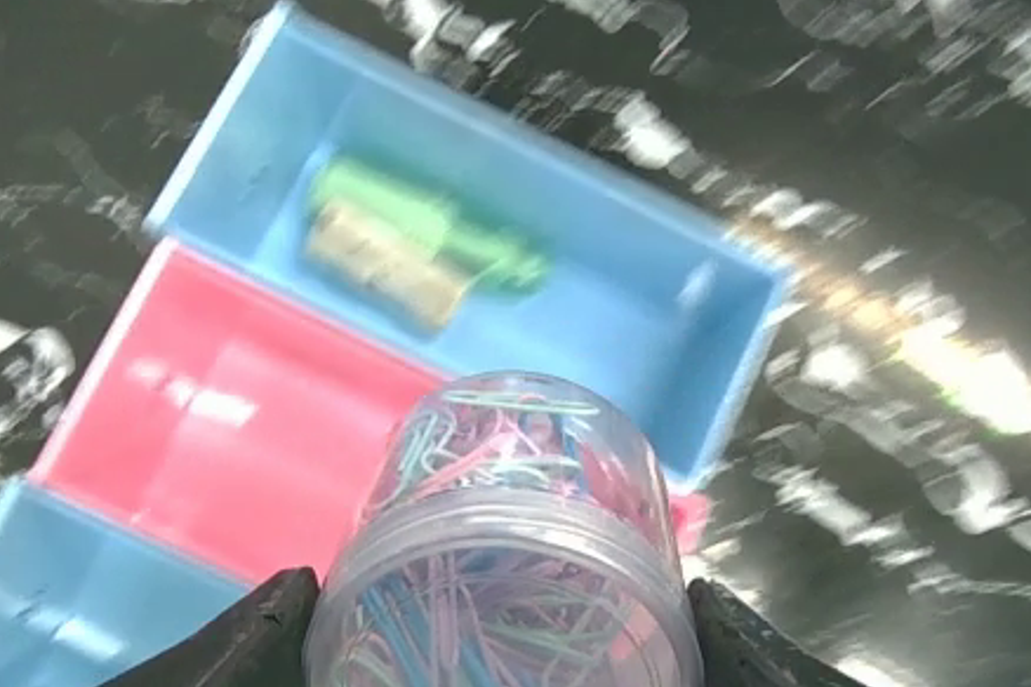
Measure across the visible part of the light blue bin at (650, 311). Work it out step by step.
Actual span ≈ 16.9 cm
Edges: (212, 110), (752, 384)
Apparent span = √((752 - 212)² + (384 - 110)²) = 606 px
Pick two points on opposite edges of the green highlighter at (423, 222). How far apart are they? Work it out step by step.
Actual span ≈ 8.4 cm
Edges: (319, 173), (543, 279)
Apparent span = √((543 - 319)² + (279 - 173)²) = 248 px
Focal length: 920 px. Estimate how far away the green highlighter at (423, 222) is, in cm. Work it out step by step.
Distance from the camera = focal length × actual span / apparent span = 920 × 8.4 / 248 = 31.2 cm
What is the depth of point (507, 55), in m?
0.34
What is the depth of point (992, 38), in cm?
35.9
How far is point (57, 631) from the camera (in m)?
0.31
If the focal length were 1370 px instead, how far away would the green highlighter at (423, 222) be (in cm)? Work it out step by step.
Distance from the camera = focal length × actual span / apparent span = 1370 × 8.4 / 248 = 46.4 cm
